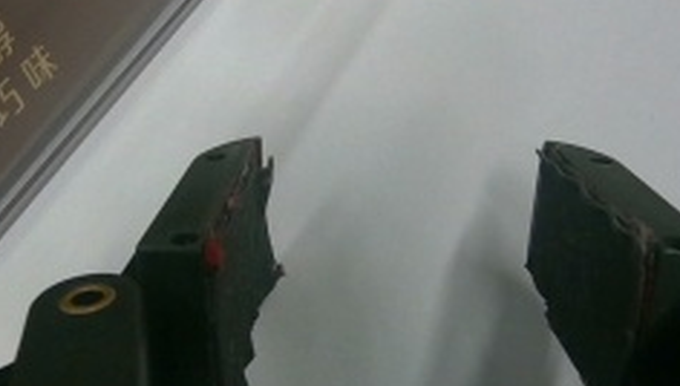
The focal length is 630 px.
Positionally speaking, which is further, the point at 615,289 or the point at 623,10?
the point at 623,10

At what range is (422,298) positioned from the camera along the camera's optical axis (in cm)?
11.1

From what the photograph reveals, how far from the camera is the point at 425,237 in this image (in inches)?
4.60

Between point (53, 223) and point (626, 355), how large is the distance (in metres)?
0.101

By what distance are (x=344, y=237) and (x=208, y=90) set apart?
4.6 cm

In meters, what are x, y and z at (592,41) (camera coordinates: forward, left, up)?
(0.140, -0.057, 0.034)

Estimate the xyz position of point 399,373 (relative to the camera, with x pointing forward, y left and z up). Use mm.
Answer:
(105, -10, -30)

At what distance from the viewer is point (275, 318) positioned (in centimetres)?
11.0

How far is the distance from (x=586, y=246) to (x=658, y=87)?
7.6 centimetres

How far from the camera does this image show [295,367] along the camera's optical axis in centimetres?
10.5

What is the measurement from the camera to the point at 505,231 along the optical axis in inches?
4.62

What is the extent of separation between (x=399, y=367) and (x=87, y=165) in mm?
73

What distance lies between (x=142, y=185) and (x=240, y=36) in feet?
0.141

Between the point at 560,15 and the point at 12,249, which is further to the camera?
the point at 560,15

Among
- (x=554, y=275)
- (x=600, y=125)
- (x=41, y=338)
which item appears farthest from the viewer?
(x=600, y=125)

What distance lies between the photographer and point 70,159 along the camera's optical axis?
12.7 cm

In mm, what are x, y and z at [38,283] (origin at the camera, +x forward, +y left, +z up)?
(113, 54, -16)

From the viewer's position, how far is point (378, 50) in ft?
0.460

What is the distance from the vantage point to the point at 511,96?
13.3 centimetres

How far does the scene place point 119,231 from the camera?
11.9 cm

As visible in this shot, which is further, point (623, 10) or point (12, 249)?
point (623, 10)

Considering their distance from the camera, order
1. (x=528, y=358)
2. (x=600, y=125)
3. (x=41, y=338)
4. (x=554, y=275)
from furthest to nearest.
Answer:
1. (x=600, y=125)
2. (x=528, y=358)
3. (x=554, y=275)
4. (x=41, y=338)

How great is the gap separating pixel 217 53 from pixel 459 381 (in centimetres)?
8.7
